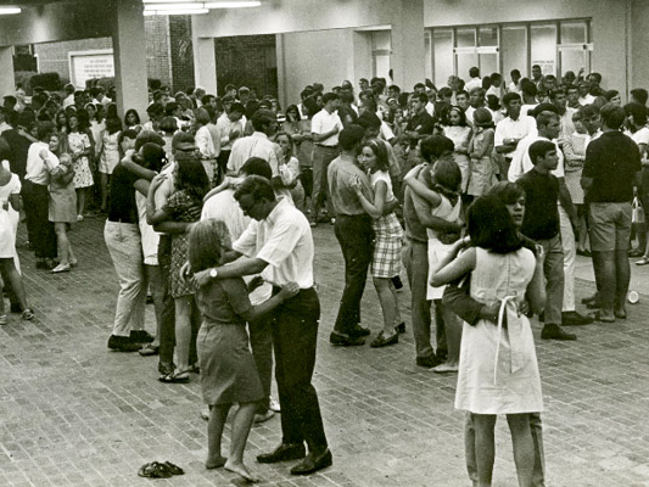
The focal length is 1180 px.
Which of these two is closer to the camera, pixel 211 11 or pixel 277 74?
pixel 211 11

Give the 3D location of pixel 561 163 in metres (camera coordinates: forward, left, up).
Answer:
(10.88, -2.20, 0.74)

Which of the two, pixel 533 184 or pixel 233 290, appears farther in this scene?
pixel 533 184

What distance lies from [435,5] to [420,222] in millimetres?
21906

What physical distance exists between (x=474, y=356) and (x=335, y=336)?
14.8 feet

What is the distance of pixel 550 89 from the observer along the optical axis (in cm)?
2025

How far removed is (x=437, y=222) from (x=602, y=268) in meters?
2.55

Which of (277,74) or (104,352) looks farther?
(277,74)

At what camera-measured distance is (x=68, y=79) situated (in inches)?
1506

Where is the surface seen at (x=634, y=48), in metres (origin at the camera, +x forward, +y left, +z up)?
(24.17, -6.40, 4.03)

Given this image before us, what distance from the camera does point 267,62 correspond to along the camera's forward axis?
126ft

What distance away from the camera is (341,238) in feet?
34.4

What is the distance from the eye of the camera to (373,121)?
11.3 meters

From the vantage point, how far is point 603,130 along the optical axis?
1122cm

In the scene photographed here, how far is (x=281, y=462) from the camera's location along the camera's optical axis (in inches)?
298

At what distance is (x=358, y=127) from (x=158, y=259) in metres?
2.15

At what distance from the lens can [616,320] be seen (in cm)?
1117

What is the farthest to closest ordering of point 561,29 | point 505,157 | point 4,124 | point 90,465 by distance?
point 561,29
point 4,124
point 505,157
point 90,465

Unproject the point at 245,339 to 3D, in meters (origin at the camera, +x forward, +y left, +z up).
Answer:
(7.20, 0.48, -0.58)

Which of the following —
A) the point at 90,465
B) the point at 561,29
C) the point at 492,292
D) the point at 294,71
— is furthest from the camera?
the point at 294,71

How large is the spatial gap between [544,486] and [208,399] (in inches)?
81.2

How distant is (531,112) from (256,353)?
801cm

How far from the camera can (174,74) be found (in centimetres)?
3704
